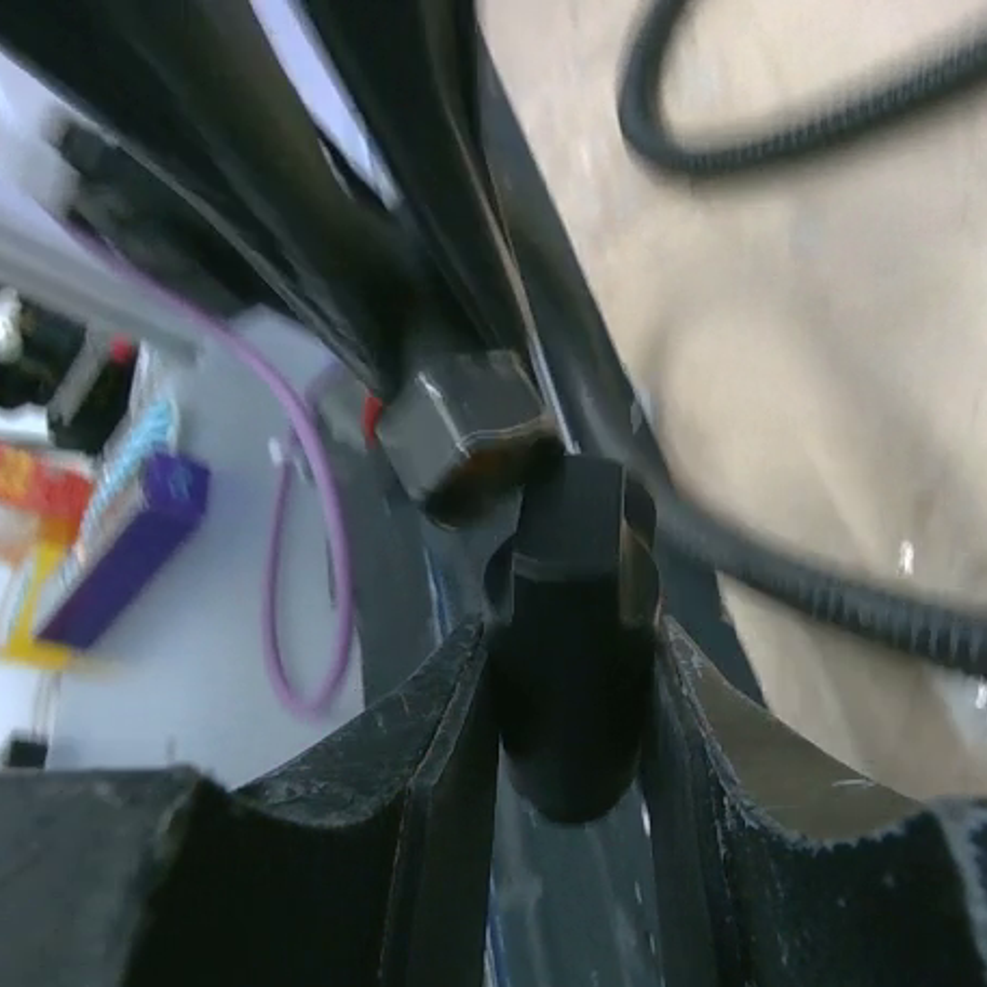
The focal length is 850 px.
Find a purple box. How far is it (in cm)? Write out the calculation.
Position in the image: (154, 517)
Endpoints: (93, 529), (150, 575)
Span in the image = √((150 - 93)² + (575 - 529)²) = 73 px
True span ≈ 4.5 cm
Depth = focal length · true span / span in the image = 850 · 4.5 / 73 = 52.4 cm
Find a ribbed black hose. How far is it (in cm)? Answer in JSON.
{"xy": [983, 63], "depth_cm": 20.4}
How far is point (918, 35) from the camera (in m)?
0.232
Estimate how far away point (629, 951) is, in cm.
20.0
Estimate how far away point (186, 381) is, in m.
0.660
